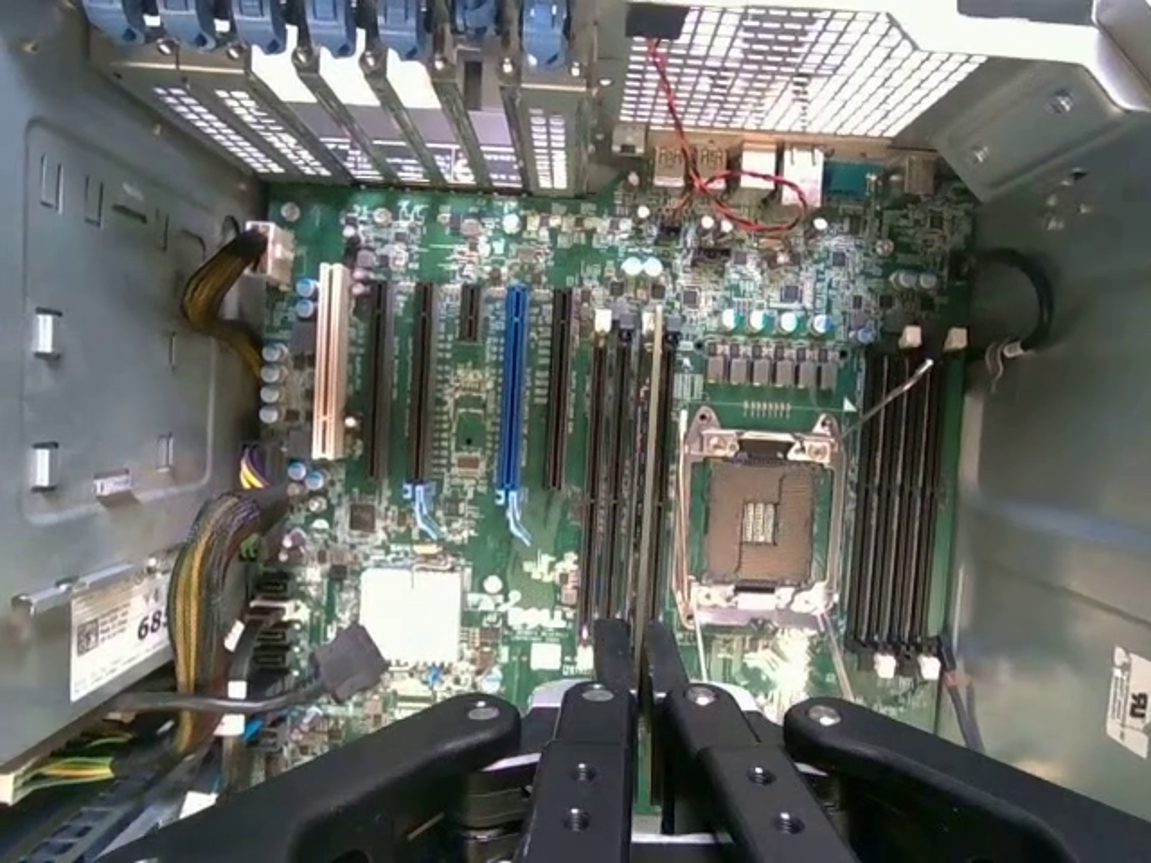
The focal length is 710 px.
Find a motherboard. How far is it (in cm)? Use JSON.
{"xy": [549, 414], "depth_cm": 31.7}
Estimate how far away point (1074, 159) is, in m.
0.224
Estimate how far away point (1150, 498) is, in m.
0.224
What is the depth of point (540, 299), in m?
0.318
